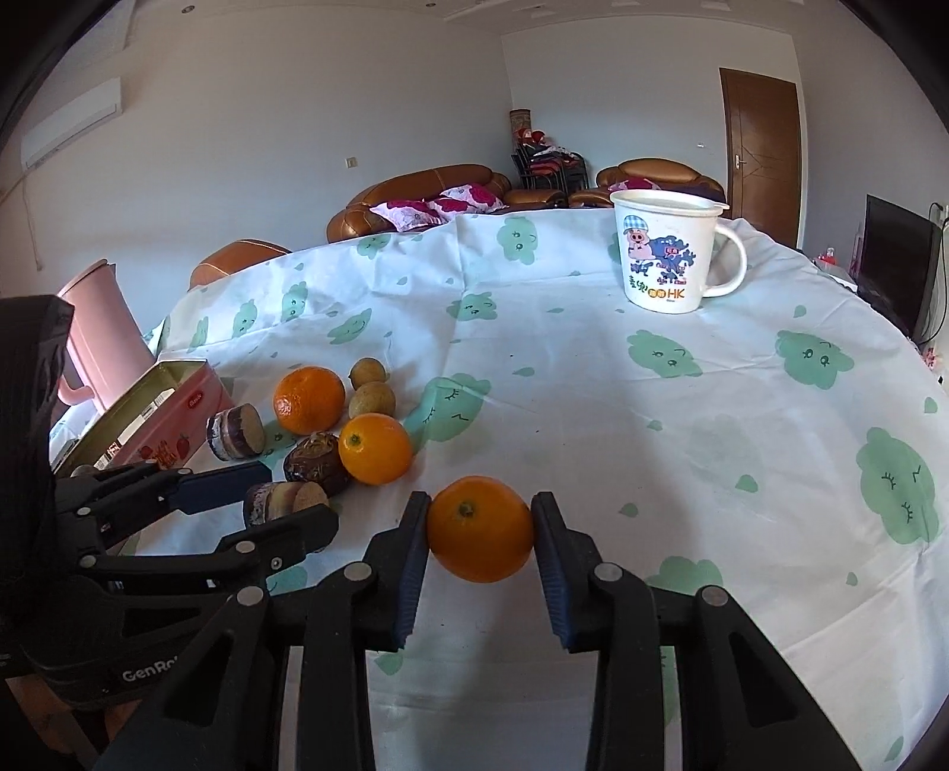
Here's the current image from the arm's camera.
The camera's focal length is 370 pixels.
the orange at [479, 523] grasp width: 31 millimeters
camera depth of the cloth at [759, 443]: 151 millimeters
